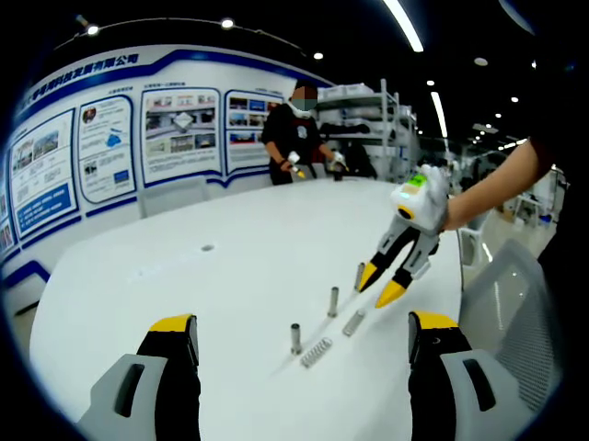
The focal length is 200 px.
Assess if the spot at pixel <208, 345> is at a larger distance from the camera than the spot at pixel <284, 384>. Reply YES or NO.
YES
Say which is more distant from the camera: the spot at pixel <407, 130> or the spot at pixel <266, 220>.
spot at pixel <407, 130>
Measured from the camera, is the spot at pixel <262, 153> farther than the spot at pixel <247, 359>? Reply YES or NO.
YES
What distance is the spot at pixel <288, 90> from the camera at? Report lengths in inches.
97.8
How far is it from the spot at pixel <262, 153> over to the spot at pixel <284, 384>? Report lengths in inches.
105.4
Distance of the spot at pixel <288, 90> relative to the spot at pixel <247, 359>? Report lengths in inches.
126.2
